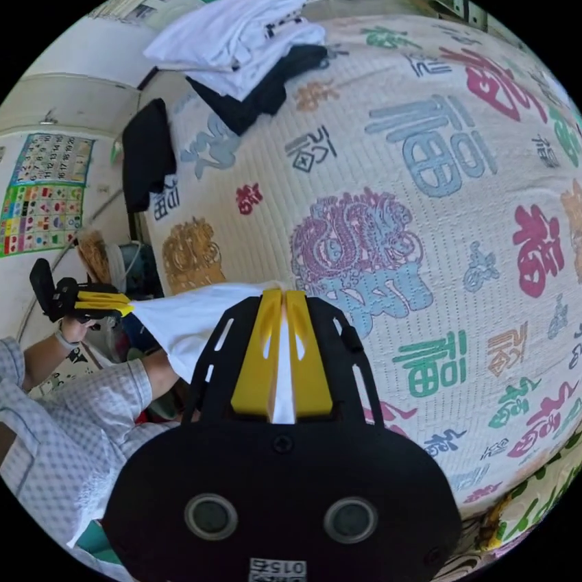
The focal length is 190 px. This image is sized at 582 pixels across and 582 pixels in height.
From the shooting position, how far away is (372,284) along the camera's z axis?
20.2cm

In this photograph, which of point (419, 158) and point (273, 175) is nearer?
point (419, 158)

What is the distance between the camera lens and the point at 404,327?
7.64 inches

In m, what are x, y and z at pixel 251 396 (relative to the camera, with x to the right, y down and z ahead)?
(-0.013, 0.037, 0.060)

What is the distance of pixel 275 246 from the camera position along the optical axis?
23.9 cm

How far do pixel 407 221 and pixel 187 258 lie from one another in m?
0.332

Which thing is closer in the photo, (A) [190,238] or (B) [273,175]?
(B) [273,175]

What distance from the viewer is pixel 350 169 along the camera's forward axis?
187 mm

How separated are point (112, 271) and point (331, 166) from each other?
1017 millimetres

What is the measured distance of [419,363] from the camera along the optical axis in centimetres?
19.1

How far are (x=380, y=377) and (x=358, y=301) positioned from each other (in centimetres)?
10.2

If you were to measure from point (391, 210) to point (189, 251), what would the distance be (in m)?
0.309

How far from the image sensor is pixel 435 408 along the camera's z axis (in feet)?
0.603

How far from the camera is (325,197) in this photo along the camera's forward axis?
0.204m

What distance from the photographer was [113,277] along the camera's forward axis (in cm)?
67.4

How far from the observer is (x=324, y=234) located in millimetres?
213

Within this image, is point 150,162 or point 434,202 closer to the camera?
point 434,202

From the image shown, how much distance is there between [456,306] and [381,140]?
20.2cm

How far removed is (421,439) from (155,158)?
2.210 ft

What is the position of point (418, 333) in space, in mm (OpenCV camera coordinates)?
(145, 47, 188)

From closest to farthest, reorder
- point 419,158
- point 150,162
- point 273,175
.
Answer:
point 419,158 < point 273,175 < point 150,162

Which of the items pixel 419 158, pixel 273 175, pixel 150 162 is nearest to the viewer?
pixel 419 158

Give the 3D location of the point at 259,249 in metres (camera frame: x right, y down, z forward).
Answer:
(-0.041, -0.055, 0.250)
